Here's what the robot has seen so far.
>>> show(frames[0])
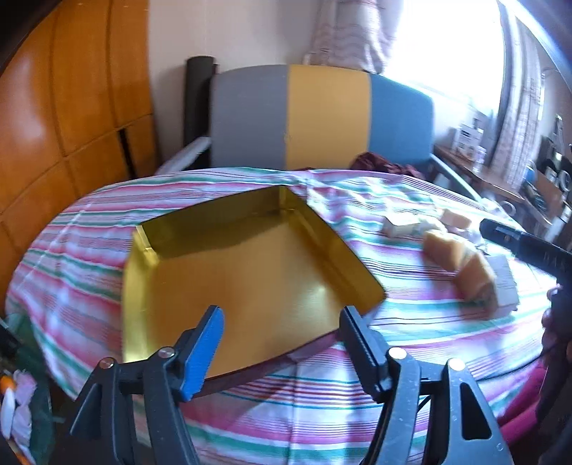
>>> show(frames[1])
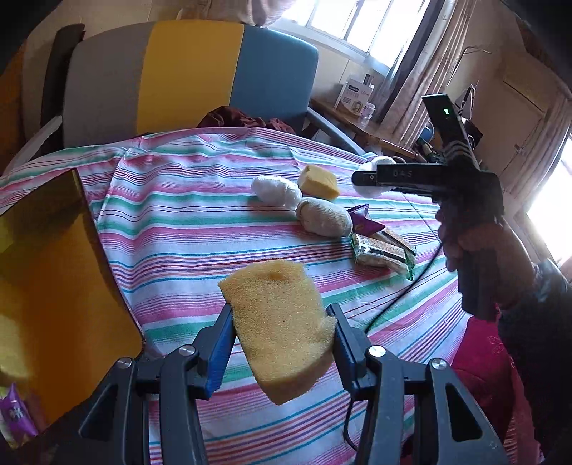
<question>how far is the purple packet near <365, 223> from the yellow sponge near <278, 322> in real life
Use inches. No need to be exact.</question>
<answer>Estimated: 10 inches.</answer>
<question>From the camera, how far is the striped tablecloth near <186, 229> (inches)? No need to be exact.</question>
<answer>Around 9 inches.</answer>
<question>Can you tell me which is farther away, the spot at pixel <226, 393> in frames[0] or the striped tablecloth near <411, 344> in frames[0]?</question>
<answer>Looks like the striped tablecloth near <411, 344> in frames[0].</answer>
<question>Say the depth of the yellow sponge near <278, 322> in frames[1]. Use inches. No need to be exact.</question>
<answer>Roughly 4 inches from the viewpoint.</answer>
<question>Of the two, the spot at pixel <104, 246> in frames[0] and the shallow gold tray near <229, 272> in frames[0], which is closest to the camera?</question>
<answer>The shallow gold tray near <229, 272> in frames[0] is closer.</answer>
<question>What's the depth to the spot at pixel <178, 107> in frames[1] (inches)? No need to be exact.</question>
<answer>Roughly 26 inches from the viewpoint.</answer>
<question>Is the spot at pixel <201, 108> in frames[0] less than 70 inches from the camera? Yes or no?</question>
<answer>Yes.</answer>
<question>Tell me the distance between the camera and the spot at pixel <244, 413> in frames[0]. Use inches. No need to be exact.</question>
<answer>7 inches from the camera.</answer>
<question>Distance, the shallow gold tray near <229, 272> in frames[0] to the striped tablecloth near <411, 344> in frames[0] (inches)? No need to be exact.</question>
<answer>That's roughly 10 inches.</answer>
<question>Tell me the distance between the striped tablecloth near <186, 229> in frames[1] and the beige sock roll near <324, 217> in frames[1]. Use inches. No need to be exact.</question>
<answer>About 7 inches.</answer>
